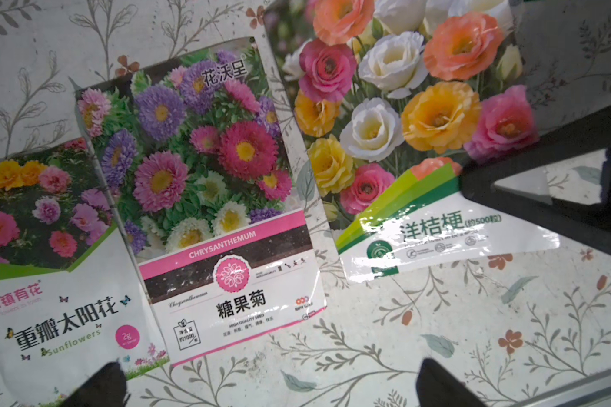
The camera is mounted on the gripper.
[request] To open up space between the gripper and the mixed-bloom packet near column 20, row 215, which way should the gripper move sideways? Answer in JSON.
[reply] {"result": "right"}
[request] Can you tell if the yellow flower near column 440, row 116 is to the left of your hand? Answer in JSON.
[reply] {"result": false}
[request] With respect to the picture, does the yellow flower head down or up to reach the mixed-bloom packet? Answer in JSON.
[reply] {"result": "down"}
[request] Will the fingertips stop short of the yellow flower if the gripper is pushed forward 4 centimetres? Answer in JSON.
[reply] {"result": true}
